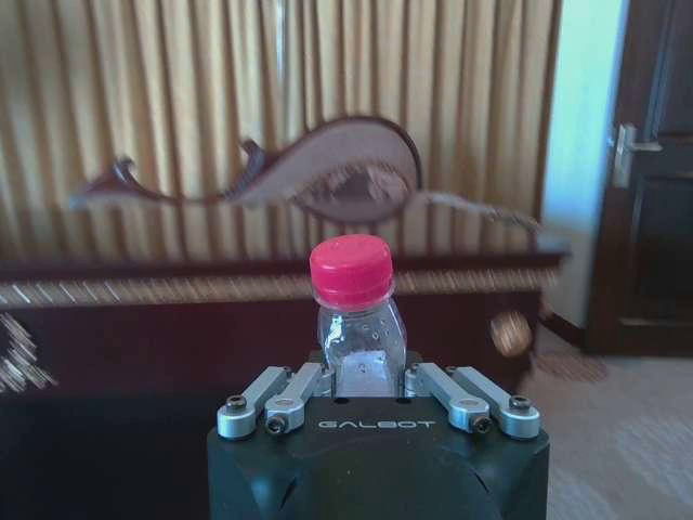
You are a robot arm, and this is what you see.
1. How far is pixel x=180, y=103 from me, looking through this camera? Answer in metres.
around 2.341m
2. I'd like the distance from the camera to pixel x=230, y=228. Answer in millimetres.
around 580mm
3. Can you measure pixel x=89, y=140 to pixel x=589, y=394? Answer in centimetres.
around 275.5cm
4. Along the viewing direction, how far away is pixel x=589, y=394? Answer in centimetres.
around 159.1cm
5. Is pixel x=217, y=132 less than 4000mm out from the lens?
yes
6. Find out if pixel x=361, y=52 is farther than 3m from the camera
no
